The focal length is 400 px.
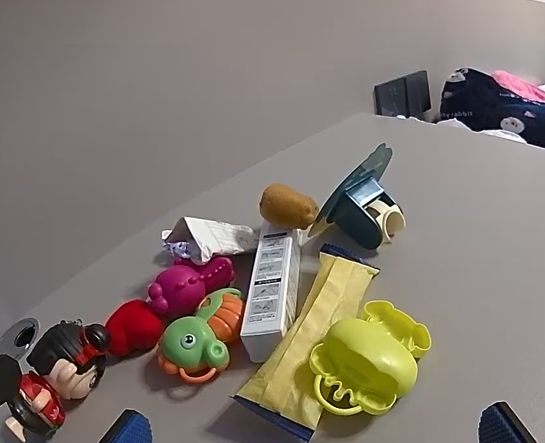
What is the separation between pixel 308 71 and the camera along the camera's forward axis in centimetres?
54.8

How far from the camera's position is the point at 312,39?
537mm

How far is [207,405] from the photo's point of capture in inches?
8.63

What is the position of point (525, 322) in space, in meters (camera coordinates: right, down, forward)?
(0.164, 0.059, 0.215)

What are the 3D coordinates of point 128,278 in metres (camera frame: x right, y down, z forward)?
(-0.139, 0.050, 0.363)

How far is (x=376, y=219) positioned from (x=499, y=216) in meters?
0.128

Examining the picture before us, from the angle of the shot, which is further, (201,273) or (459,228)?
(459,228)

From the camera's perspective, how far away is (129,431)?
0.090m

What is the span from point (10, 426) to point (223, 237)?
210 millimetres

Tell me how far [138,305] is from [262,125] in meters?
0.317

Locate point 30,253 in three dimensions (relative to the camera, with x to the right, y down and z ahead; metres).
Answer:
(-0.250, 0.020, 0.356)

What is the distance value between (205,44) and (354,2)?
28.3 centimetres

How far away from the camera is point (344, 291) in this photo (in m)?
0.245

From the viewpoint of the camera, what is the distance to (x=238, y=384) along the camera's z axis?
229 mm

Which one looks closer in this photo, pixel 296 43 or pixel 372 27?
pixel 296 43

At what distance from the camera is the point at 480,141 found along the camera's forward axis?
1.560ft

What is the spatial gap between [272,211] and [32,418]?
22.9 cm

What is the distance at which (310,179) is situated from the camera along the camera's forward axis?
1.494 feet

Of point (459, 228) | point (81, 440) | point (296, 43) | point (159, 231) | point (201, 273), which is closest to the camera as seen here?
point (81, 440)

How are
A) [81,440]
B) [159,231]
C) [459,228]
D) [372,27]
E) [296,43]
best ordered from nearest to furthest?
[81,440], [459,228], [159,231], [296,43], [372,27]

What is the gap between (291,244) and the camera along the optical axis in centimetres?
29.9

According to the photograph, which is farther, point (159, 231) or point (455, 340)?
point (159, 231)

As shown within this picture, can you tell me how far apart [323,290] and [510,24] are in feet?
4.226
